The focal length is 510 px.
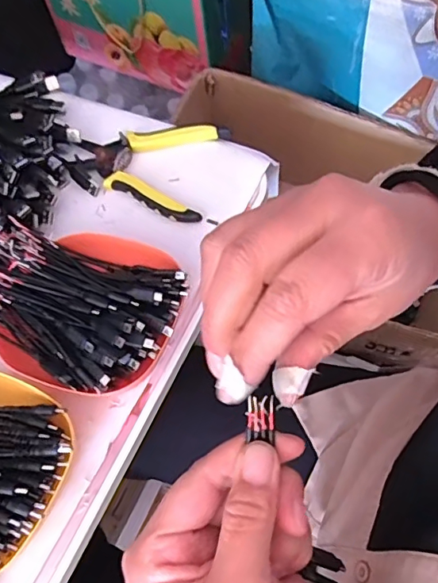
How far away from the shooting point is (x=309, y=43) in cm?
71.7

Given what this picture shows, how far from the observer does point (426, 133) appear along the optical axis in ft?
2.355

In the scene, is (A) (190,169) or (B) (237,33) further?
(B) (237,33)

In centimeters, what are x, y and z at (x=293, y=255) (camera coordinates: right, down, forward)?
(2.9, -1.2, 19.1)

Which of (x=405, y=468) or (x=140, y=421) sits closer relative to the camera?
(x=405, y=468)

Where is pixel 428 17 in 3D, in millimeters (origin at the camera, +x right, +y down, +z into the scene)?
(240, -304, 599)

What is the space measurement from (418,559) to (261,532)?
110mm

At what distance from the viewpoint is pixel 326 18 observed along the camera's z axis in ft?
2.172

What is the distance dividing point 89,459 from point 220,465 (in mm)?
214

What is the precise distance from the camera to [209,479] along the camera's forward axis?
20.4cm

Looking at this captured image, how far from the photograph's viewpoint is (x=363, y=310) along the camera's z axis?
21.5 cm

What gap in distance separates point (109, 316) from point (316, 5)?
486mm

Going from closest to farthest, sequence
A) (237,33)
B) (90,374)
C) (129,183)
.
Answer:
(90,374) < (129,183) < (237,33)

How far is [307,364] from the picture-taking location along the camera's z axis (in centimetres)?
20.2

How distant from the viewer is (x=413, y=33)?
0.619m

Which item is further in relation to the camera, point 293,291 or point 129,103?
point 129,103

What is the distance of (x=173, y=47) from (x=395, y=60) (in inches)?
16.46

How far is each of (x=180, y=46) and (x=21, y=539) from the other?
0.811 metres

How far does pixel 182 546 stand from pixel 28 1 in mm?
1015

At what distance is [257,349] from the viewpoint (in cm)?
18.6

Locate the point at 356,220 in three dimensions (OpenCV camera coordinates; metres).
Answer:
(0.052, -0.025, 0.189)

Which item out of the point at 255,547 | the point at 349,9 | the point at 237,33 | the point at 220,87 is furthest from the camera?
the point at 237,33

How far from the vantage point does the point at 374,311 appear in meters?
0.218
